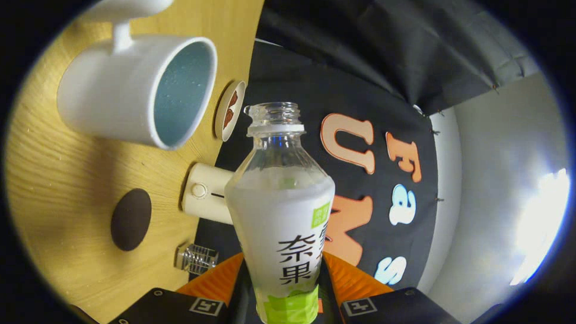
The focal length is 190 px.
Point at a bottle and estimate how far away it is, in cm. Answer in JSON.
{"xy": [279, 186], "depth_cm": 8.4}
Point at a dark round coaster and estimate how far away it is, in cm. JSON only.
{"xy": [131, 214], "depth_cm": 19.9}
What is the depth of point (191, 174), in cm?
37.0
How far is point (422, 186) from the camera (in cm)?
101.3
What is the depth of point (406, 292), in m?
0.063
